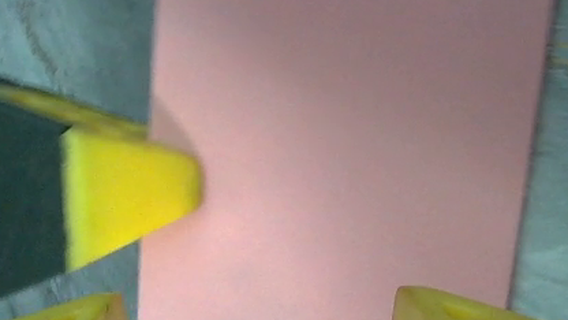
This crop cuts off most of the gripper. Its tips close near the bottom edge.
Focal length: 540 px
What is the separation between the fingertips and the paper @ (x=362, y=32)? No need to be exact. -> Approximately 8 cm.
